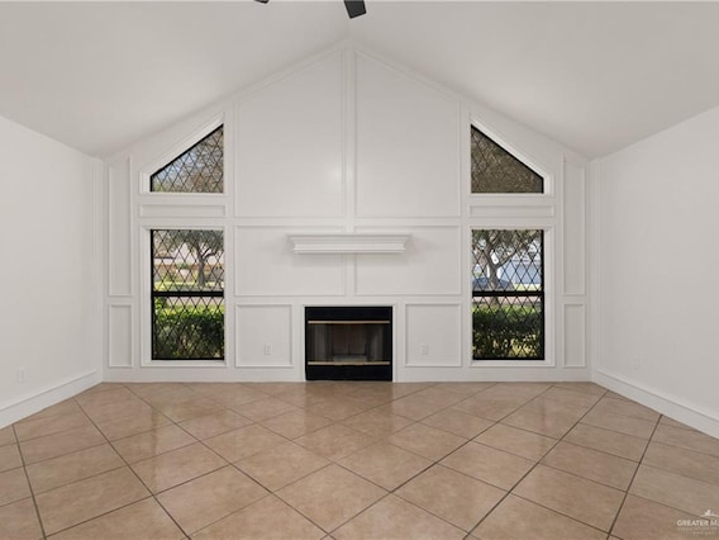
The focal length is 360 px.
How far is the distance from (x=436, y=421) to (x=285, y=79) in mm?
3956

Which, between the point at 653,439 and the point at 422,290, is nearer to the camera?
the point at 653,439

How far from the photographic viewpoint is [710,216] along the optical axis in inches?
115

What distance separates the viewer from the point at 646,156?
11.6 feet

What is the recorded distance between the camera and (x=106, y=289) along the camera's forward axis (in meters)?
4.04

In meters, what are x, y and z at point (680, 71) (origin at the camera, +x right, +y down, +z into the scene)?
(2.29, -1.42, 2.72)

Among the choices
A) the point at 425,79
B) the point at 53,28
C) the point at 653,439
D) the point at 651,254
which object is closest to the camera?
the point at 53,28

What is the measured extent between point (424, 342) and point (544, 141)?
268cm

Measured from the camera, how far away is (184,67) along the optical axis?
3.35 metres

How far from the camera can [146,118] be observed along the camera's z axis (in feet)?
12.2

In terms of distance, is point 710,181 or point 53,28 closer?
point 53,28

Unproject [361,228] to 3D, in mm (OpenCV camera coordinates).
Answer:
(14, -474, 4192)

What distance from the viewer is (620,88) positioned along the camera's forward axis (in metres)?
3.09

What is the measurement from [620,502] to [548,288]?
2627 millimetres

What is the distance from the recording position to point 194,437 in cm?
270

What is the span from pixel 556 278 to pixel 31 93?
17.3 feet

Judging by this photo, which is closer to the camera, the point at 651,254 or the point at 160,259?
the point at 651,254

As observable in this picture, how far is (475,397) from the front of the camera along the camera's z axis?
12.2 feet

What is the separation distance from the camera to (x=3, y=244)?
9.39 ft

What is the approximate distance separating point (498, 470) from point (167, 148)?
444 cm

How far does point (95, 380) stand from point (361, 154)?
3944mm

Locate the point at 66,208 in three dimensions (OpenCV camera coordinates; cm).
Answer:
(-300, -63, 360)

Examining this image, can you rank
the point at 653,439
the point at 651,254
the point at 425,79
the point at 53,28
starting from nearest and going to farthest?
the point at 53,28, the point at 653,439, the point at 651,254, the point at 425,79
